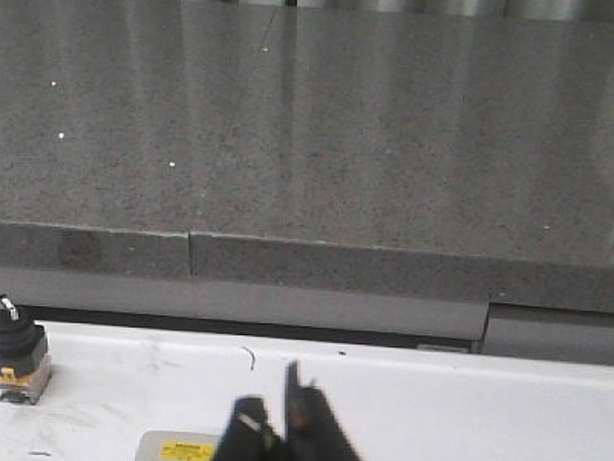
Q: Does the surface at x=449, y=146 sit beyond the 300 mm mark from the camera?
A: Yes.
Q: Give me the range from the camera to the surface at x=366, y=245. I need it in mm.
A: Estimated at 539 mm.
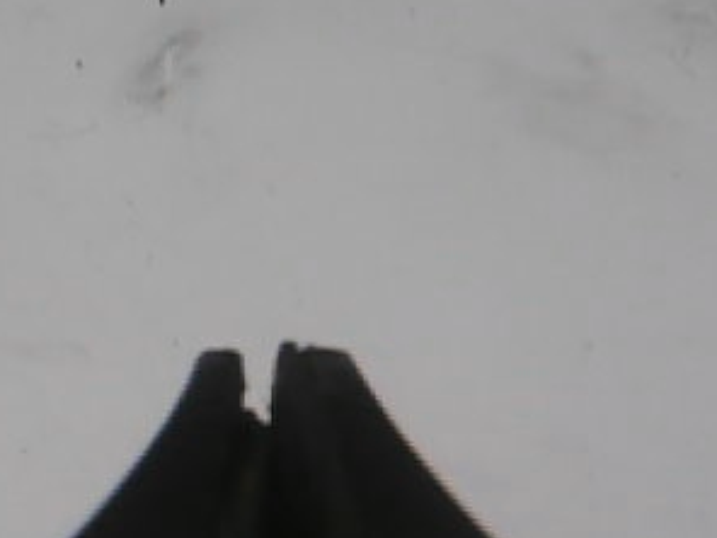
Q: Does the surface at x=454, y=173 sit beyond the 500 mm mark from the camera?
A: No.
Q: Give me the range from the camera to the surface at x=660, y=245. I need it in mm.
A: Estimated at 354 mm.
